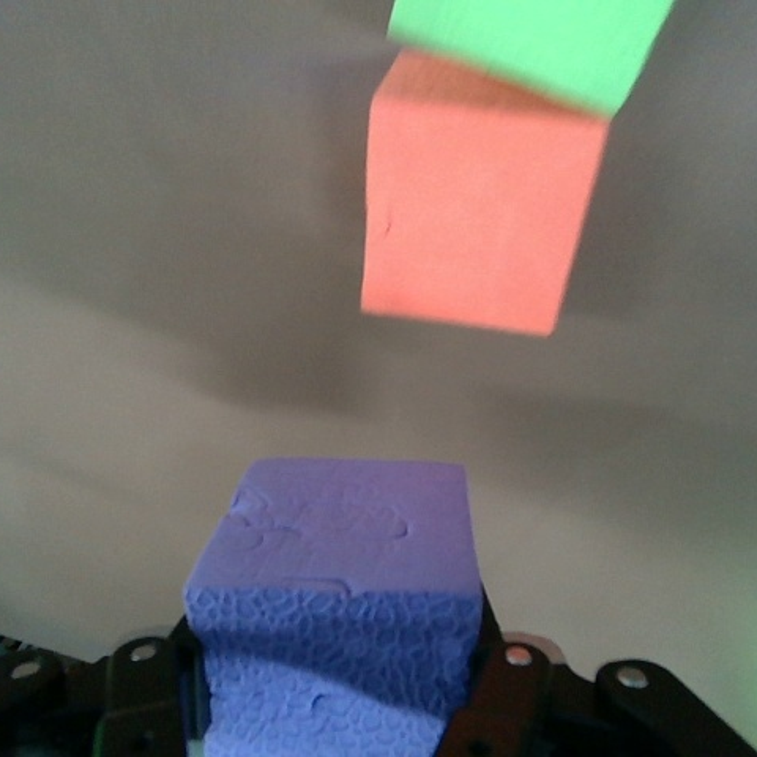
If a person looks straight into the lens, is the purple block at 335,595 on their left side relative to the orange block at 481,166?
no
To push the green block at 579,51 off the farther of the photo's left and right edges, which side of it do I poke, left or right?
right
In a mirrored copy of the camera image, which side of the purple block at 335,595 would the green block at 579,51 appear on: right or left?
left
If you spun the picture half a turn, which of the purple block at 335,595 or the green block at 579,51 would sit higher in the frame?
the purple block
